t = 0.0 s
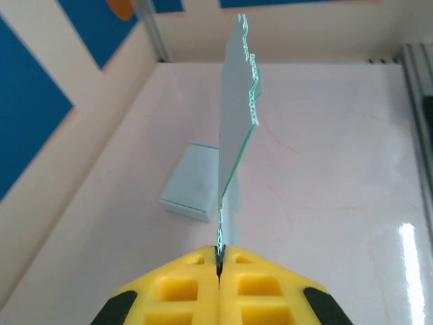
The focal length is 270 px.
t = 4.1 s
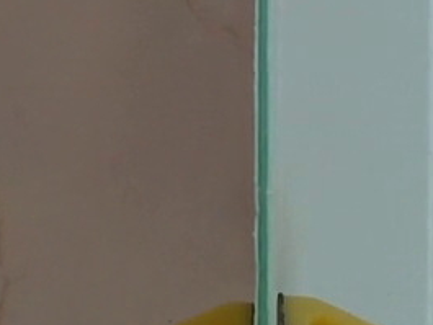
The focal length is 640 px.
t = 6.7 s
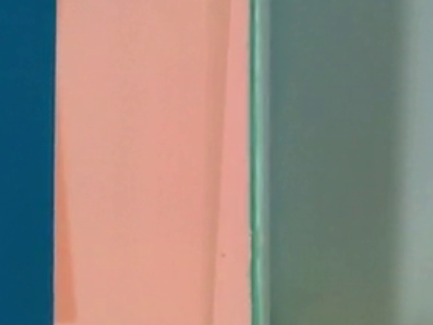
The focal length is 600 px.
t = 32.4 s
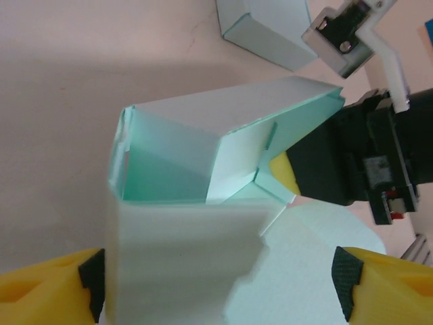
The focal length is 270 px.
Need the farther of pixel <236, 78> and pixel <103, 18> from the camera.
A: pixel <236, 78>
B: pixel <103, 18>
A
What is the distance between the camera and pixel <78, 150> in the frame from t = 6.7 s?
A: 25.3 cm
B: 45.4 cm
B
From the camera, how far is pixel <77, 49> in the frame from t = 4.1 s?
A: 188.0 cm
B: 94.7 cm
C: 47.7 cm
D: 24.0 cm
D
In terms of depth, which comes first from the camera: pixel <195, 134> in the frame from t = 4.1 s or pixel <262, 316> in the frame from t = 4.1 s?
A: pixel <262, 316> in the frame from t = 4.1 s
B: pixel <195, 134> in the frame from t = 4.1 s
A
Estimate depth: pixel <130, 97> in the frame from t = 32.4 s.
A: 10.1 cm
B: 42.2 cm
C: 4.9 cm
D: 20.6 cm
D
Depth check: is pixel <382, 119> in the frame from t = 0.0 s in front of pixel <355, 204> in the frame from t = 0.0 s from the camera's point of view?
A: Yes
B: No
B
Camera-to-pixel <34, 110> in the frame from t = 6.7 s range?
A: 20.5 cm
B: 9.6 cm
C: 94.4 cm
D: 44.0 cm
D
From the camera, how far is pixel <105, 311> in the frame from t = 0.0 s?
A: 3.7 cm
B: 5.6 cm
B
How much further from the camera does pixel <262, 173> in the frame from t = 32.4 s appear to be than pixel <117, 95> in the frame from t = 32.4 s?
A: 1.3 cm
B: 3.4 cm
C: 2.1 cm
B
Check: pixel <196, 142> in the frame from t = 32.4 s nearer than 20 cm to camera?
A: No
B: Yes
B
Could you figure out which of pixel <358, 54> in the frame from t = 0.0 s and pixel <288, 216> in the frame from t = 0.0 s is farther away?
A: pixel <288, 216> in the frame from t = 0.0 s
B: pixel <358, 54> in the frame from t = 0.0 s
B
